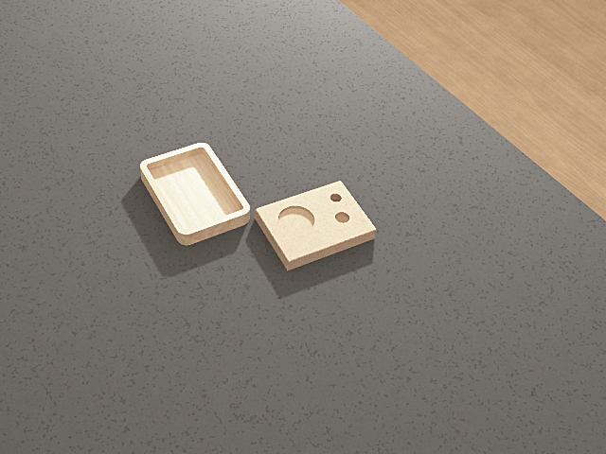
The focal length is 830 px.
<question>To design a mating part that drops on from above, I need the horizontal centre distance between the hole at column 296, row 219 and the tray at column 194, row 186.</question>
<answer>86 millimetres</answer>
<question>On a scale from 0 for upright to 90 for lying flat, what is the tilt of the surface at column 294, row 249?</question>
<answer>90 degrees</answer>
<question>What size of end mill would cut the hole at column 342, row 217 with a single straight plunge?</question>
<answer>12 millimetres</answer>
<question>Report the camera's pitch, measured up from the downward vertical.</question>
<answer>40 degrees</answer>
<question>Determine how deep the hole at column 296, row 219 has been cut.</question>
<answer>3 millimetres</answer>
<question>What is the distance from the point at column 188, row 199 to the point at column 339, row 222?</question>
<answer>121 millimetres</answer>
